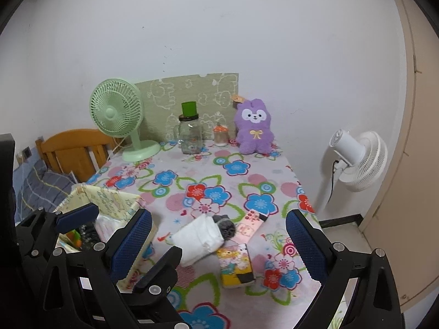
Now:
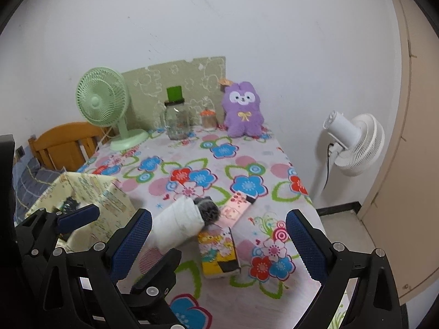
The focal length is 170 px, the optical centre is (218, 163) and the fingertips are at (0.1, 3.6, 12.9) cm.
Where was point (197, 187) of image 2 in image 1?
[213, 204]
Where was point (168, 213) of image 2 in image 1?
[190, 230]
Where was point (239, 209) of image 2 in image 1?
[253, 226]
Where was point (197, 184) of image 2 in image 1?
[212, 200]
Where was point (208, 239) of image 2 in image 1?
[227, 254]
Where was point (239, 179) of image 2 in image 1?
[252, 198]
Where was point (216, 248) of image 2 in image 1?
[234, 262]
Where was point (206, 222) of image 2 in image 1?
[225, 239]
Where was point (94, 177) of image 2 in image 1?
[115, 193]
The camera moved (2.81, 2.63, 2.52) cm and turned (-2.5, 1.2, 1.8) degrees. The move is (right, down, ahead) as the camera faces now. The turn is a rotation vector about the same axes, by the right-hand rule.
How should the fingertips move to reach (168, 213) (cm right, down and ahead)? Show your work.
Match in image 1: (190, 230)
Lens distortion: small
Without the rotation = (190, 230) rotated by (2.5, -1.2, -1.8) degrees = (189, 223)
Parallax in x = 189 - 168 = 21 px
Pixels from centre = 189 - 218 = -29 px
Depth = (focal length * move right - pixels from centre * move ahead) / parallax = (170 * 2.81 - (-29) * 2.52) / 21 = (477.7 - (-73.08)) / 21 = 550.78 / 21 = 26.2 cm
Right of the camera ≈ -8.2 cm
Down from the camera ≈ 8.3 cm
Offset = (right, down, depth) - fingertips = (-8.2, 8.3, 26.2) - (0.1, 3.6, 12.9) = (-8.3, 4.7, 13.3) cm
Is that point where the fingertips would close? no
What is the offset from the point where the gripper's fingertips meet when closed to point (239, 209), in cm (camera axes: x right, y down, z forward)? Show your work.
Match in image 1: (253, 226)
Lens distortion: too large to triangulate
Depth ≈ 29.3 cm
Right of the camera ≈ 3.7 cm
Down from the camera ≈ 8.2 cm
Offset = (right, down, depth) - fingertips = (3.7, 8.2, 29.3) - (0.1, 3.6, 12.9) = (3.6, 4.6, 16.4) cm
Is that point where the fingertips would close? no
